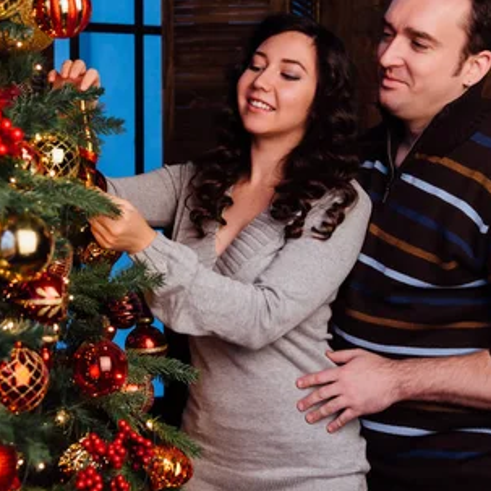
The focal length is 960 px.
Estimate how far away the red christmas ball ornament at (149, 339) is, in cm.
163.1
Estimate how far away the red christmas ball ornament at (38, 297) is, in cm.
122.0
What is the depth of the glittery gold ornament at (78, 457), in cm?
132.3
